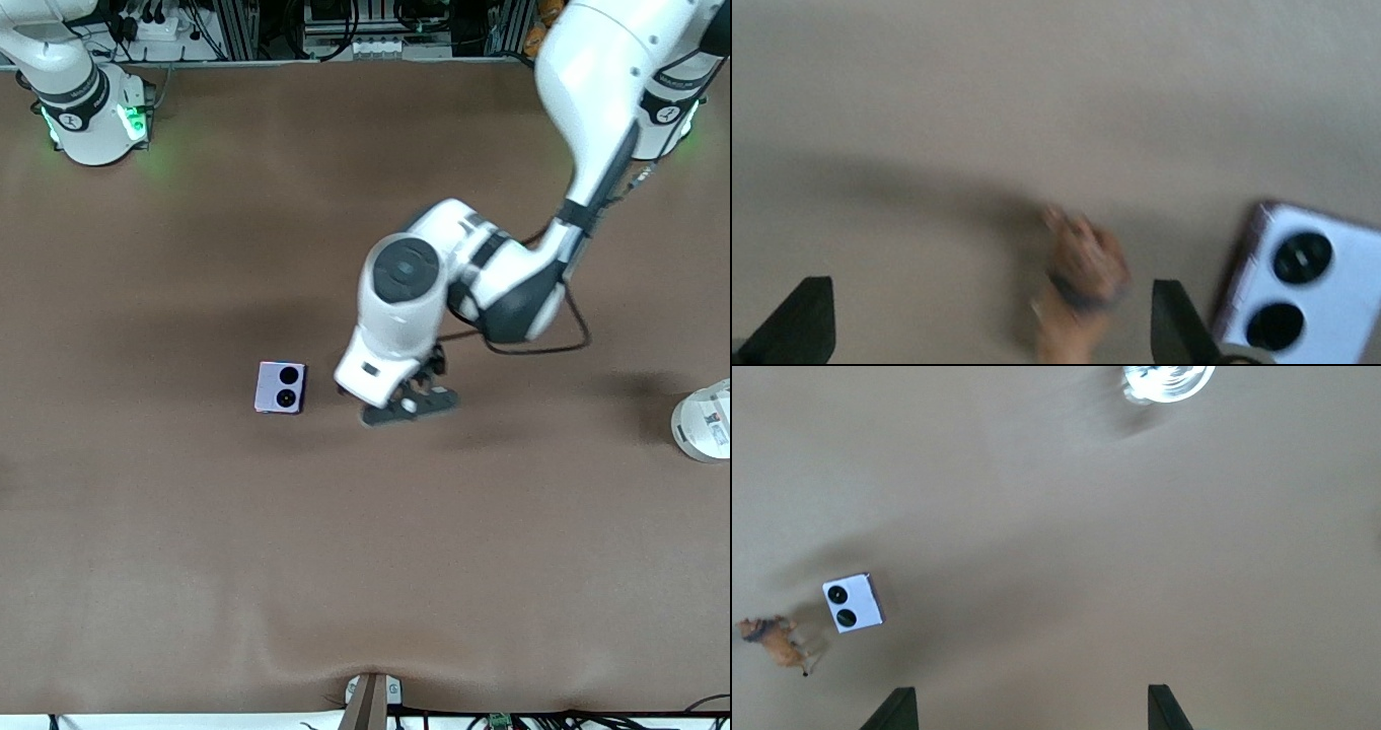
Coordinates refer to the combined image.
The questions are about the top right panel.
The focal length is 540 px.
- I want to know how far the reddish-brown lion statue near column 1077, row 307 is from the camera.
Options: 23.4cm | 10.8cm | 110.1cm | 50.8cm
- 23.4cm
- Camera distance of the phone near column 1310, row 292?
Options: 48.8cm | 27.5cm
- 27.5cm
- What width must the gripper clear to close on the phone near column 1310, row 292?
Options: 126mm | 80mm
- 80mm
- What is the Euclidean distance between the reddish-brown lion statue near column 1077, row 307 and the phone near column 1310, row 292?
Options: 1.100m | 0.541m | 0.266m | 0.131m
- 0.131m
